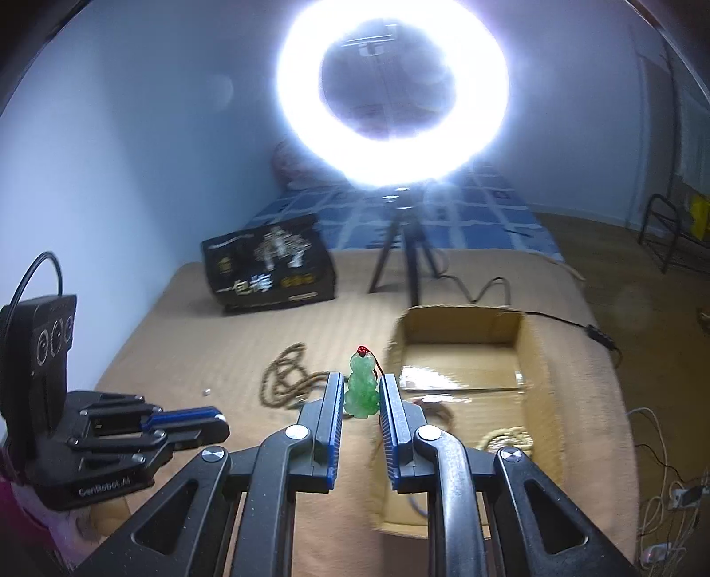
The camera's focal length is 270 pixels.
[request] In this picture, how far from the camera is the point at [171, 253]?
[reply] I'd say 0.648 meters.
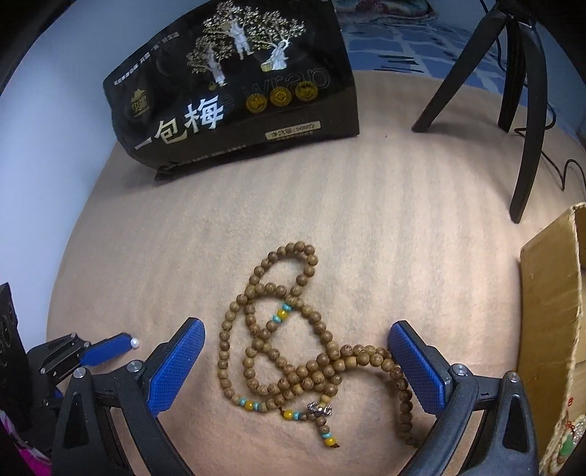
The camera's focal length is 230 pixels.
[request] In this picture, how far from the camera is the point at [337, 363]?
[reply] I'd say 0.103 meters.
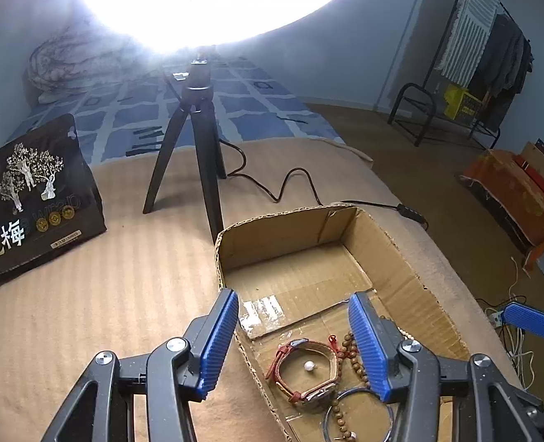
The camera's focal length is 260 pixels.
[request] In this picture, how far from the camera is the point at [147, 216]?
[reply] I'd say 0.305 meters.
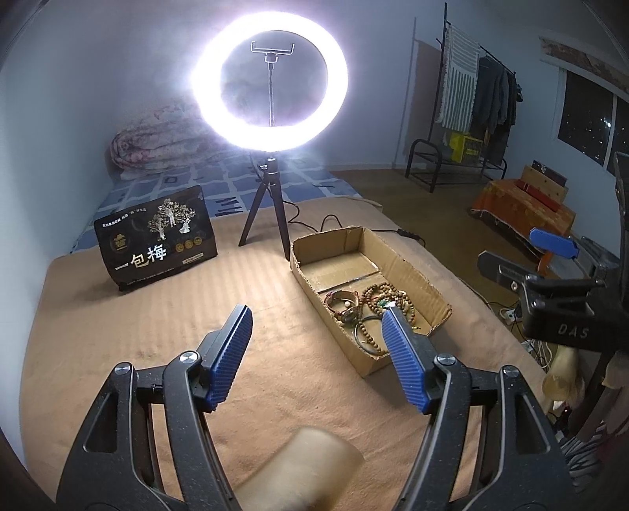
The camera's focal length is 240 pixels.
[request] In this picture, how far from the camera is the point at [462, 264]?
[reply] I'd say 1.059 meters.
